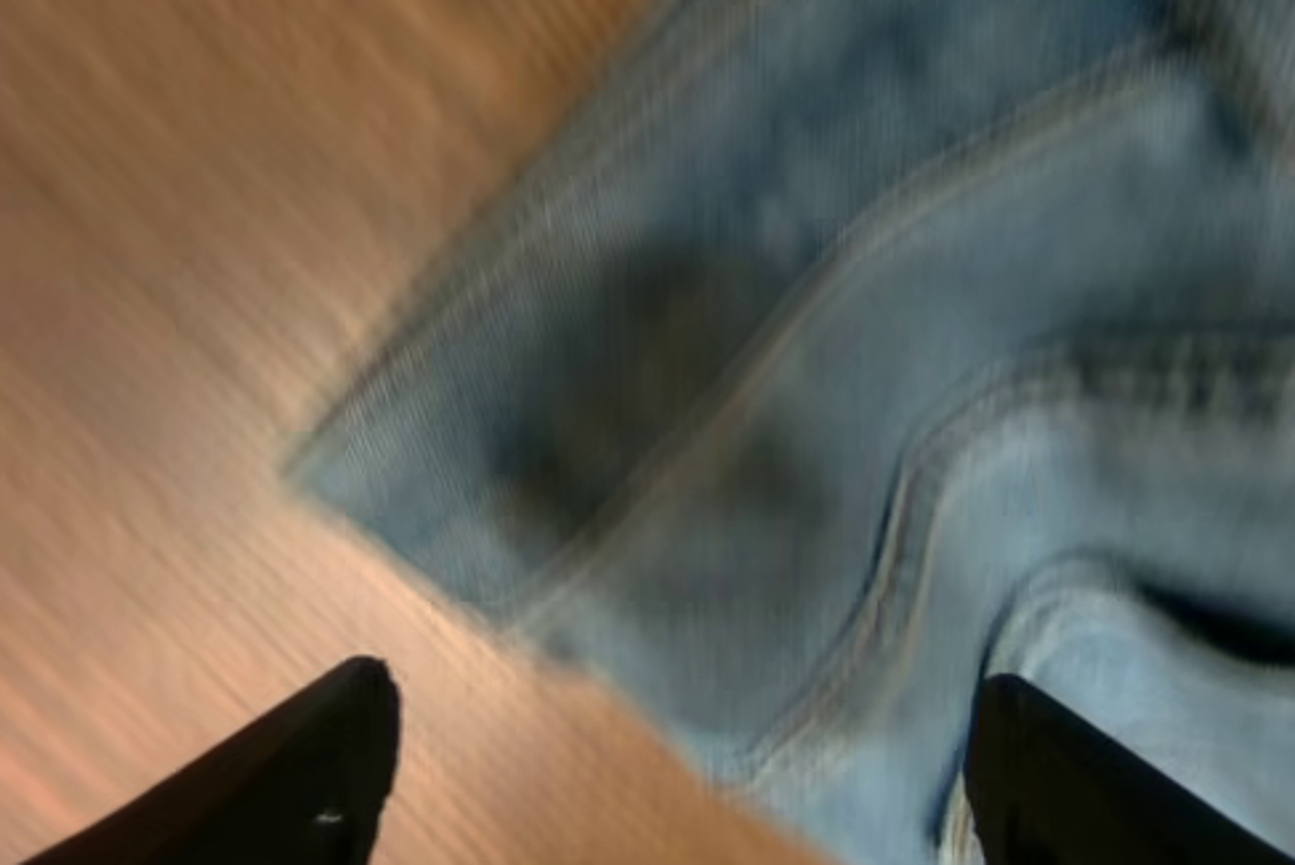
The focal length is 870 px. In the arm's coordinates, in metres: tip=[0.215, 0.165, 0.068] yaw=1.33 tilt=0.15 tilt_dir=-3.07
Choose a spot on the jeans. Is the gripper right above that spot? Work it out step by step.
Jeans: at (995, 280)
Going straight down, the gripper lands at: (702, 456)
Gap right in the picture ≈ 0.051 m
Gap up in the picture ≈ 0.036 m
Picture right, in the arm's axes = (cos(yaw), sin(yaw)) = (cos(1.33), sin(1.33)) = (0.238, 0.971)
Picture up, in the arm's axes = (-sin(yaw), cos(yaw)) = (-0.971, 0.238)
Move = gap right × picture right + gap up × picture up = 0.051 × (0.238, 0.971) + 0.036 × (-0.971, 0.238) = (-0.023, 0.058) m
Target = tip + move = (0.215, 0.165) + (-0.023, 0.058) = (0.192, 0.223) m
Length of the move = √((-0.023)² + 0.058²) = 0.062 m
Lined up (within 0.02 m)? 0.062 ≥ 0.02, so no
